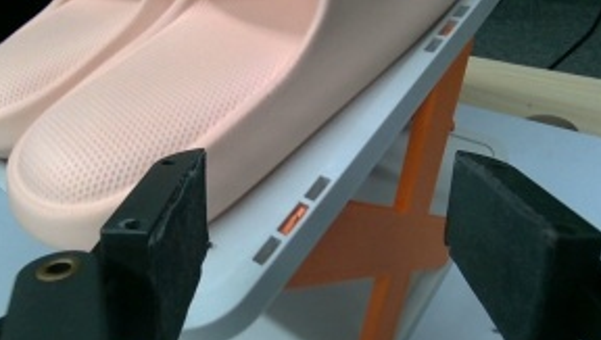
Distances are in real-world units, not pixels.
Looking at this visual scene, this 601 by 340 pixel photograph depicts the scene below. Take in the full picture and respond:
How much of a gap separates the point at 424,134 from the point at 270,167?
0.074 metres

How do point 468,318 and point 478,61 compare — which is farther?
point 478,61

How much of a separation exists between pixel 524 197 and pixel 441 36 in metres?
0.128

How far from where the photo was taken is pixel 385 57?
0.175m

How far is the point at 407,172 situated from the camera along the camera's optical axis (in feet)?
0.662

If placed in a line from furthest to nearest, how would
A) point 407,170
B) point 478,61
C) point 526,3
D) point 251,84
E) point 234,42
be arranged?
point 526,3 > point 478,61 > point 407,170 > point 234,42 > point 251,84

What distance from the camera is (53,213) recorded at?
0.134 meters

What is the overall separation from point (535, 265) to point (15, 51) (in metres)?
0.236

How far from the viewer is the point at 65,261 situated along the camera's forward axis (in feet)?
0.221

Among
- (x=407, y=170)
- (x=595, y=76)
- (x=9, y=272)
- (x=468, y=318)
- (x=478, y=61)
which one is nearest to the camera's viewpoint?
(x=407, y=170)

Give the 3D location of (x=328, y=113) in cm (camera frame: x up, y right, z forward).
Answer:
(2.1, 1.0, 16.5)

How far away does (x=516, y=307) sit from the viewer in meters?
0.076

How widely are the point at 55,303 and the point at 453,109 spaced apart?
19.1 cm

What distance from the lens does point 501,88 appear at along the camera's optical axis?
43.8 centimetres

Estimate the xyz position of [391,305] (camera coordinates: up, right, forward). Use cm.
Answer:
(-6.9, 4.6, 23.5)

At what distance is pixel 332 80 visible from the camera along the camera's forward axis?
0.161 metres

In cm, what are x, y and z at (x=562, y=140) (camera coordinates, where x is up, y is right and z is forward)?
(2.3, 20.2, 35.6)

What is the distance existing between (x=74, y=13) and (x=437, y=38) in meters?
0.193

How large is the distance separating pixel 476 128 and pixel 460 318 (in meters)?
0.165

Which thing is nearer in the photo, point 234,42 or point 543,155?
point 234,42

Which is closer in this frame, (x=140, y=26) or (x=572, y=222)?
(x=572, y=222)

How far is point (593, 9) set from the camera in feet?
4.879

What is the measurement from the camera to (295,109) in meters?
0.155
